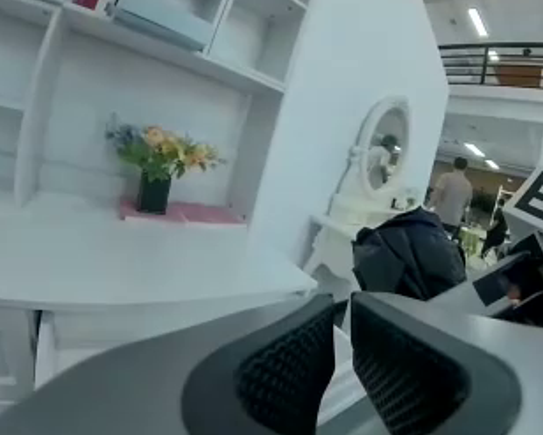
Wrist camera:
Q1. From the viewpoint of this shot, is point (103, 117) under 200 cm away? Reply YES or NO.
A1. YES

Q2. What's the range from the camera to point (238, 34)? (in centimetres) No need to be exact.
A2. 93 cm

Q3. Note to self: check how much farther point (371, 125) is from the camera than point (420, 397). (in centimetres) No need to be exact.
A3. 141 cm

